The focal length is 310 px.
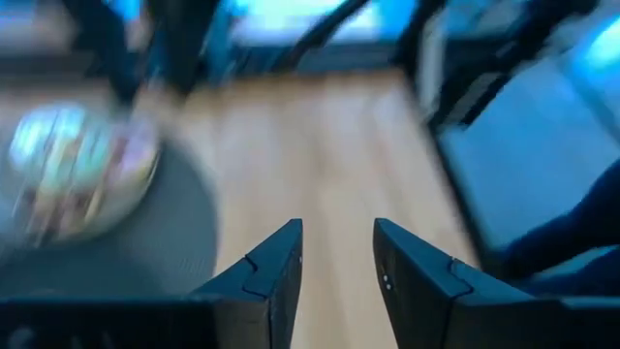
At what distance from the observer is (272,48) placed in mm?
511

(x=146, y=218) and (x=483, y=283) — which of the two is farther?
(x=146, y=218)

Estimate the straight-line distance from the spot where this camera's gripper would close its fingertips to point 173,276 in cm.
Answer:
31.4

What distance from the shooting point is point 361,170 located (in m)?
0.45

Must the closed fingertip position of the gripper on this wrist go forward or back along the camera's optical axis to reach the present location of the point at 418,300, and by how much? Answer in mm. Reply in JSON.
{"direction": "back", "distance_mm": 37}

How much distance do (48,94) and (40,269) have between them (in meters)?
0.26

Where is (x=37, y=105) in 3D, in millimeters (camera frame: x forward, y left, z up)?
(435, 387, 102)

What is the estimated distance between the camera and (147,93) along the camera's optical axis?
0.46m

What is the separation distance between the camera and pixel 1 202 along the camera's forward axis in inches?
14.35

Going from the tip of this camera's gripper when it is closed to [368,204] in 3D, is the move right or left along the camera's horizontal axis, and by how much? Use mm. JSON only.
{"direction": "right", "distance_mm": 65}

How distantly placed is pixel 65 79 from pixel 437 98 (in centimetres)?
57.4

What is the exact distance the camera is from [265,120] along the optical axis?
1.537 feet

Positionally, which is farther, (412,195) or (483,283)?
(412,195)

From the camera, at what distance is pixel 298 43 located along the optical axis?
50.9 centimetres

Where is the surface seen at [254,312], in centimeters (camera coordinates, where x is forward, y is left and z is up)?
(4.5, 0.8, -1.9)

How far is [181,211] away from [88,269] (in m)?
0.11

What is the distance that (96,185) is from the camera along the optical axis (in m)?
0.36

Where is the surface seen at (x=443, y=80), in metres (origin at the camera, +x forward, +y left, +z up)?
(0.519, -0.217, 0.161)

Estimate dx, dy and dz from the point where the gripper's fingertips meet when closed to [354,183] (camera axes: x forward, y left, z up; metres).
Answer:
(0.327, -0.047, 0.011)

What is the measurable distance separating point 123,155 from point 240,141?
148 millimetres

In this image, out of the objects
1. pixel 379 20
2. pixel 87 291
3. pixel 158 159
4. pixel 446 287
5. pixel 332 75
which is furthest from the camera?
pixel 379 20

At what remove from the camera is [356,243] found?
399 millimetres

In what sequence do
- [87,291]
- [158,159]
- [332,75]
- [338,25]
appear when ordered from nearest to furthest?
1. [87,291]
2. [158,159]
3. [338,25]
4. [332,75]

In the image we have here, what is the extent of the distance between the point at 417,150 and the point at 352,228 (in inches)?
6.50

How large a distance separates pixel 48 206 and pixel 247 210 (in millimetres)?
222

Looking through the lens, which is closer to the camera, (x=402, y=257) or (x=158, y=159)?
(x=402, y=257)

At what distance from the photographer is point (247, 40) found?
0.51m
